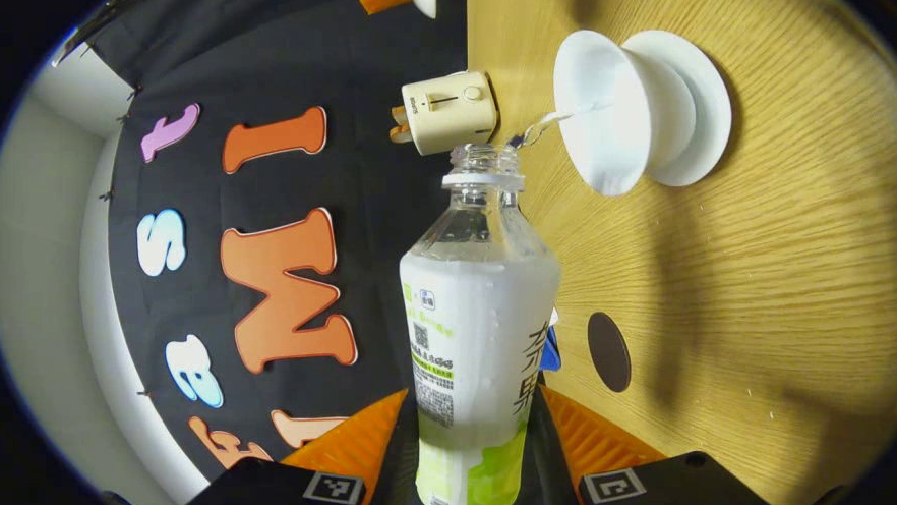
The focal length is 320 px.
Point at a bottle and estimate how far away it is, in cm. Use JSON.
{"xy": [477, 332], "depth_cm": 9.2}
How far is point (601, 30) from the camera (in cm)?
14.6
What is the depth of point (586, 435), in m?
0.092
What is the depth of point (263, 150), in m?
0.621
